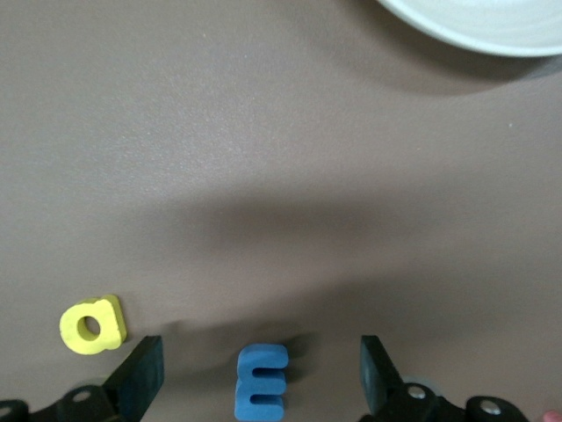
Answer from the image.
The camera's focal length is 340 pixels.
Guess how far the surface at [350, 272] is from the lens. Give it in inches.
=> Roughly 6.7 in.
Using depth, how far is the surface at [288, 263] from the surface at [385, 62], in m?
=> It comes to 0.107 m.
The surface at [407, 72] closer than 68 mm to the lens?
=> no
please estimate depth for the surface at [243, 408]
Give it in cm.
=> Somewhere near 16.7 cm.
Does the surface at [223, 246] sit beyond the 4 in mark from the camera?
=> yes
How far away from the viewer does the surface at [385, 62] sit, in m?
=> About 0.162 m from the camera.
